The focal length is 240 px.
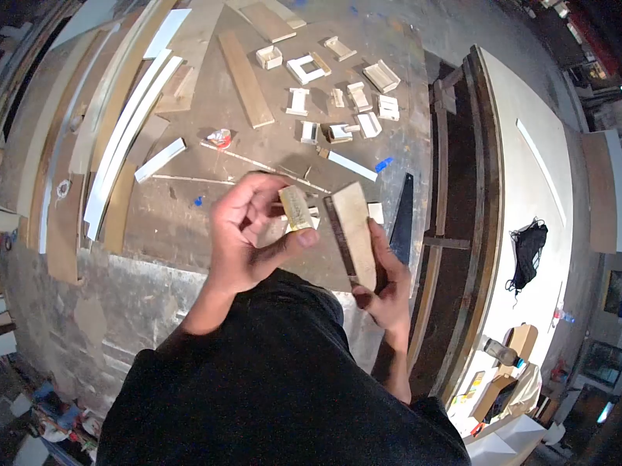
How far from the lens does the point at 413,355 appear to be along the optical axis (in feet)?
4.38

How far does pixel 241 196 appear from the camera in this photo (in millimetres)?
214

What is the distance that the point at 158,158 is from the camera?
23.15 inches

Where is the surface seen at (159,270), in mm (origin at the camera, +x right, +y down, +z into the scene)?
(-896, 227, 1218)

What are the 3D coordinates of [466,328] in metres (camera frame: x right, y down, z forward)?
(0.724, 0.438, 0.878)

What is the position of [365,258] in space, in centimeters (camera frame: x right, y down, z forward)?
(6.7, 3.1, 29.0)

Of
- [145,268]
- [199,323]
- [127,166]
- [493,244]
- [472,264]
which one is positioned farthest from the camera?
[145,268]

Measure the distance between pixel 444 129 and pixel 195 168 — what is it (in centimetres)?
148.1

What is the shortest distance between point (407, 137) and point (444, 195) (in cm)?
81.6

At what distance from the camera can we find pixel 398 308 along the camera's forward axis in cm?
29.1

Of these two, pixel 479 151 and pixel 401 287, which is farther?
pixel 479 151

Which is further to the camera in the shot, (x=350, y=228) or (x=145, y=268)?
(x=145, y=268)

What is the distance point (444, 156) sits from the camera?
134.3 centimetres

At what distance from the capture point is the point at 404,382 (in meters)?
0.35

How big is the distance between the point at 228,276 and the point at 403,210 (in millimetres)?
621

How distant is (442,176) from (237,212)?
1518mm

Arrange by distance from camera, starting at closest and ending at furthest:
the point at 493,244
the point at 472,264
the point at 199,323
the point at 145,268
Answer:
the point at 199,323 < the point at 493,244 < the point at 472,264 < the point at 145,268

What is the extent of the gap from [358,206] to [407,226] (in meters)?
0.49

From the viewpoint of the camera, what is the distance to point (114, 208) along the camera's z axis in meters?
0.57

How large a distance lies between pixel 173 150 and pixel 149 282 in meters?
1.02

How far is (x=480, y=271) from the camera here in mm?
874

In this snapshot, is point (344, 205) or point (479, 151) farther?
point (479, 151)

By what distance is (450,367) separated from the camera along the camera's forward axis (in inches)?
35.60
